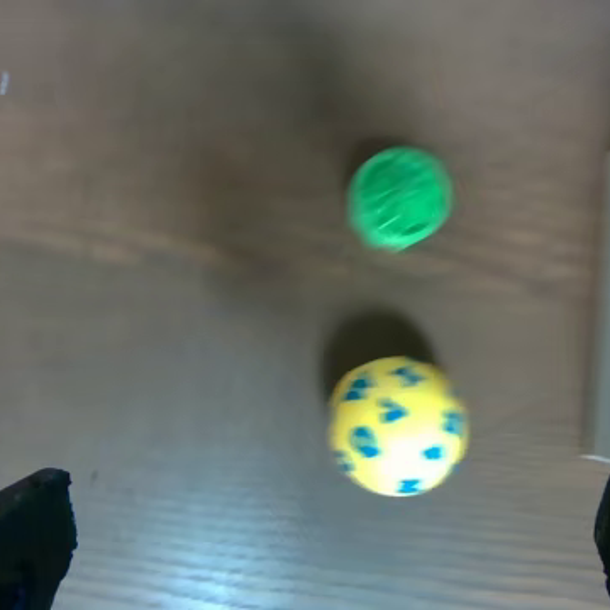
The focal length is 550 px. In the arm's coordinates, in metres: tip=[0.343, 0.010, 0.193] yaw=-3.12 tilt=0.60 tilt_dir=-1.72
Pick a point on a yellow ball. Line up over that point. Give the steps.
Yellow ball: pixel (397, 407)
Going straight down, the gripper lands at: (282, 419)
Error right in the picture ≈ 0.048 m
Error up in the picture ≈ 0.010 m
Picture right, in the arm's axes = (cos(yaw), sin(yaw)) = (cos(-3.12), sin(-3.12)) = (-1.000, -0.022)
Picture up, in the arm's axes = (-sin(yaw), cos(yaw)) = (0.022, -1.000)
Move = error right * picture right + error up * picture up = 0.048 * (-1.000, -0.022) + 0.010 * (0.022, -1.000) = (-0.048, -0.011) m
Goal = tip + move = (0.343, 0.010) + (-0.048, -0.011) = (0.295, -0.001) m
Length of the move = sqrt((-0.048)^2 + (-0.011)^2) = 0.049 m
Lined up before the move (within 0.02 m)? 0.049 >= 0.02, so no
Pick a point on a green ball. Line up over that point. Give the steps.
Green ball: pixel (400, 185)
Going straight down, the gripper lands at: (282, 419)
Error right in the picture ≈ 0.059 m
Error up in the picture ≈ 0.125 m
Picture right, in the arm's axes = (cos(yaw), sin(yaw)) = (cos(-3.12), sin(-3.12)) = (-1.000, -0.022)
Picture up, in the arm's axes = (-sin(yaw), cos(yaw)) = (0.022, -1.000)
Move = error right * picture right + error up * picture up = 0.059 * (-1.000, -0.022) + 0.125 * (0.022, -1.000) = (-0.056, -0.126) m
Goal = tip + move = (0.343, 0.010) + (-0.056, -0.126) = (0.287, -0.116) m
Length of the move = sqrt((-0.056)^2 + (-0.126)^2) = 0.138 m
Lined up before the move (within 0.02 m)? 0.138 >= 0.02, so no
